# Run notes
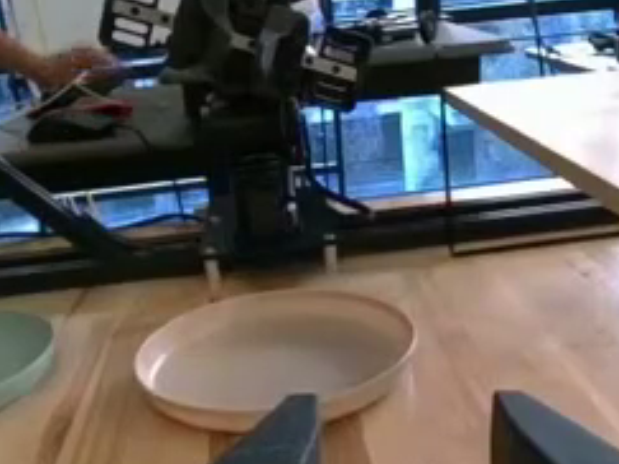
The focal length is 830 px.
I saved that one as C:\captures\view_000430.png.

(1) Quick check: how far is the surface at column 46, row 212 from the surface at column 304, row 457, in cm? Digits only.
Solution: 71.5
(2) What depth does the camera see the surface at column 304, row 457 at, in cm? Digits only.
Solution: 8.1
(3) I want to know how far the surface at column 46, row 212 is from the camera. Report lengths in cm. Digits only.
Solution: 75.6
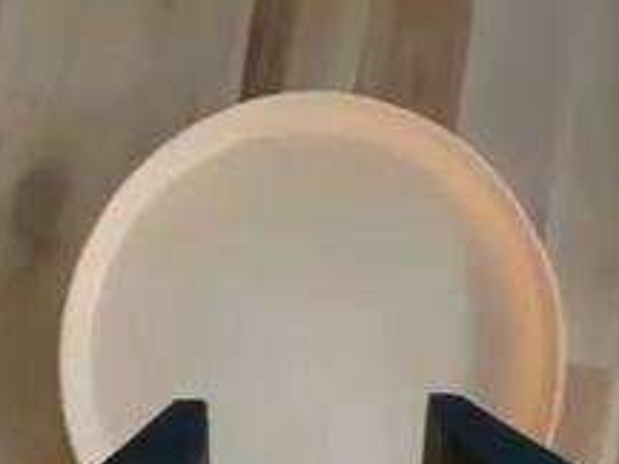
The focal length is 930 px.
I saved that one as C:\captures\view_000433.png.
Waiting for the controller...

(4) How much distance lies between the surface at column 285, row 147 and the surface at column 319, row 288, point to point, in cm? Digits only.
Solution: 5.4
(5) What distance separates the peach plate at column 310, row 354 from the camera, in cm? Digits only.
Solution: 34.5
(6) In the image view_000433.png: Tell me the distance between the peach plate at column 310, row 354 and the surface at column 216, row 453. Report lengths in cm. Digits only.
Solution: 5.1
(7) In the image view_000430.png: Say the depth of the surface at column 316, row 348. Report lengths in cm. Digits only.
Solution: 57.5
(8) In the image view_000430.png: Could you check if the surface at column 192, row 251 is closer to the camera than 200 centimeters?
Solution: yes
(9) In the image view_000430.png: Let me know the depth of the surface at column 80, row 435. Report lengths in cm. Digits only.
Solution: 49.5
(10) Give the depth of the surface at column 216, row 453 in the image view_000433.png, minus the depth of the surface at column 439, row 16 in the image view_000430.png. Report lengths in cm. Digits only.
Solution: -100.9
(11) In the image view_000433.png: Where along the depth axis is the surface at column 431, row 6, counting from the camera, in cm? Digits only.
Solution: 37.3
